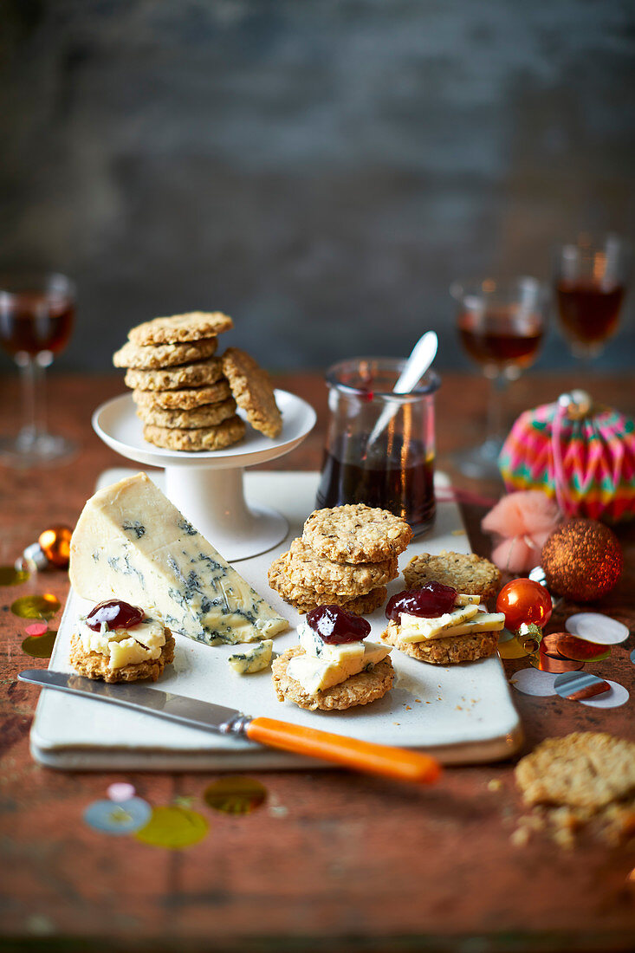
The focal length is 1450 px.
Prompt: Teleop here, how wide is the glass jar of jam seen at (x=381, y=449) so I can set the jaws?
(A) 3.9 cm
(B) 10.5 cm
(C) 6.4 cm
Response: C

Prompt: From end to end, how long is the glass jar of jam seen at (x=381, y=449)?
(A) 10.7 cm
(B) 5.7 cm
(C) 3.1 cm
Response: A

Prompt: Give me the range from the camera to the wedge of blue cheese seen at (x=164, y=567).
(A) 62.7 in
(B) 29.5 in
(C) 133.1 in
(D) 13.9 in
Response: B

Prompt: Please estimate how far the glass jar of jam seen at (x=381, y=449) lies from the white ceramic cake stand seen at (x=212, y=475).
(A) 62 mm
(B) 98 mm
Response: B

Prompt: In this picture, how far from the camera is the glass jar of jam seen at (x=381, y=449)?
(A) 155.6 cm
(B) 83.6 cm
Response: B

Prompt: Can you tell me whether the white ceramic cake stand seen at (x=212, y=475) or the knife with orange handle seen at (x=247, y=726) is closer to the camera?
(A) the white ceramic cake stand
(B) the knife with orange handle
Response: B

